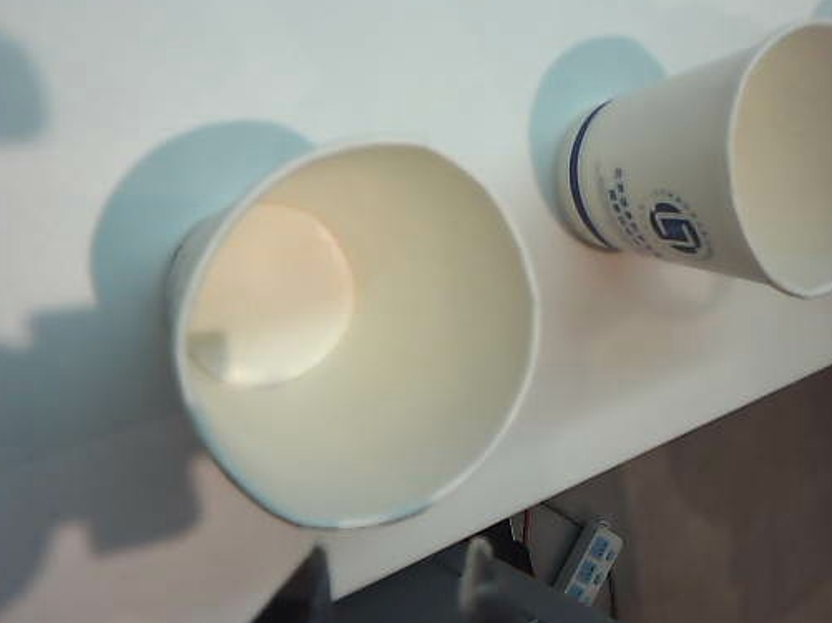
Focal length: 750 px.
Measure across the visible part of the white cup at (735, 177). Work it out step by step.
Physical size ≈ 6.6 cm
Opposite edges: (693, 71), (781, 290)
Size in pixels = √((781 − 693)² + (290 − 71)²) = 236 px
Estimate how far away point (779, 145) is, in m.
0.24
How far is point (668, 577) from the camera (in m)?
1.47
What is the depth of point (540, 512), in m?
1.30
